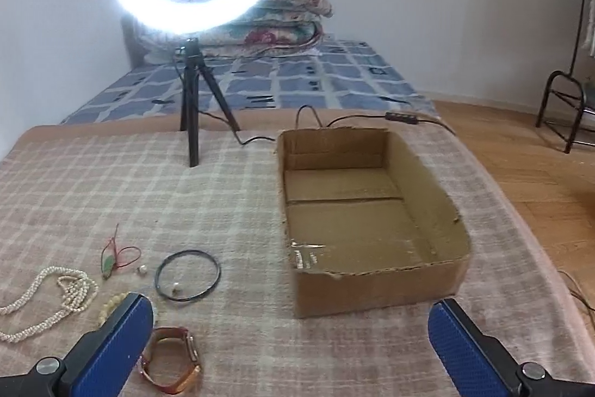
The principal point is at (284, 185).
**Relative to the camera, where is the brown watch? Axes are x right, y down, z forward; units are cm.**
-10.7, 11.6, 26.2

